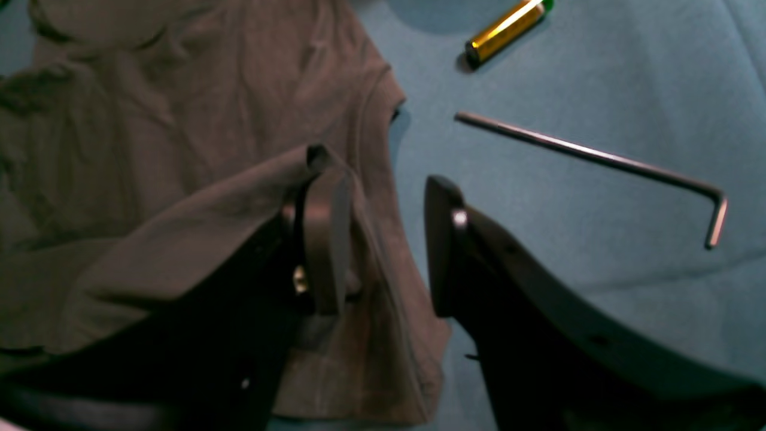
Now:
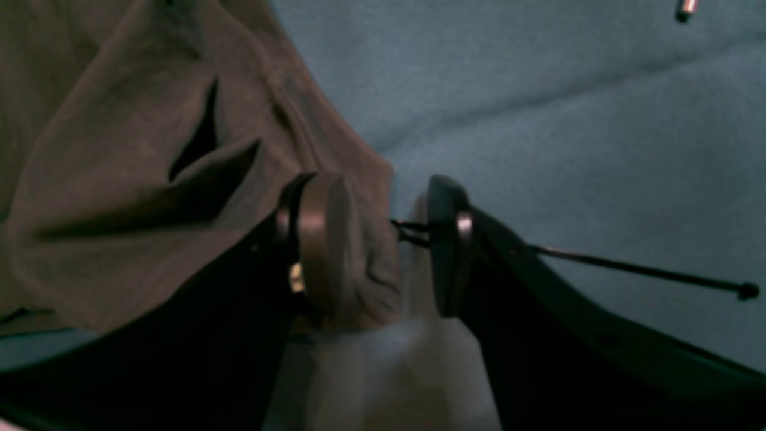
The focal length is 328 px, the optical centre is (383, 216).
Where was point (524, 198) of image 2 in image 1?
hidden
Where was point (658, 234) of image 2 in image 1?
hidden
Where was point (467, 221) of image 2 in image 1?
on the gripper
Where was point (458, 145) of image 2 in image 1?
hidden
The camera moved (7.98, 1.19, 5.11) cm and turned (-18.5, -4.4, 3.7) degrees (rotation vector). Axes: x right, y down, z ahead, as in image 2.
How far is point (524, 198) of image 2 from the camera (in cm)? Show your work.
In image 1: hidden, so can't triangulate
Depth: about 12.1 cm
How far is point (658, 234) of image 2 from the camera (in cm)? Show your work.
In image 1: hidden, so can't triangulate
Depth: about 11.5 cm
